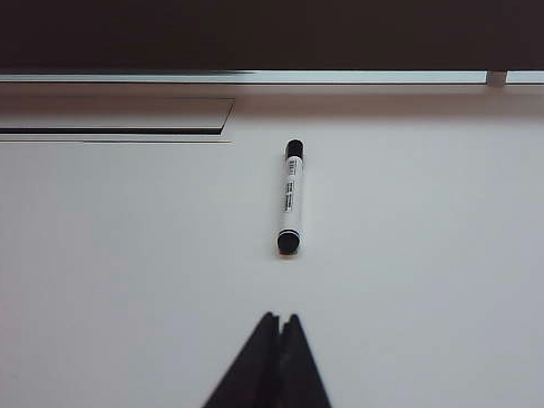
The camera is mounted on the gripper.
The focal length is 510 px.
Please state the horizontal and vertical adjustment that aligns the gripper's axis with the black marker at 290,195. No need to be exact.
Left: 3 cm, down: 16 cm
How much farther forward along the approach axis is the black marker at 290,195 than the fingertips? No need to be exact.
Approx. 25 cm
